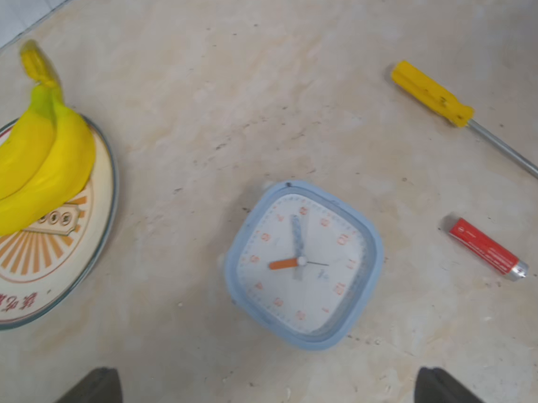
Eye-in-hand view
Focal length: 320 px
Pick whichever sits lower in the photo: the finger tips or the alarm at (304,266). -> The finger tips are lower in the photo.
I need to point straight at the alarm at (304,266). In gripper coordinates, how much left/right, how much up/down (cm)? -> Move the gripper 3.3 centimetres right and 4.5 centimetres down.
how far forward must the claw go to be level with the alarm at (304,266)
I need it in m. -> 0.104 metres from the fingertips.
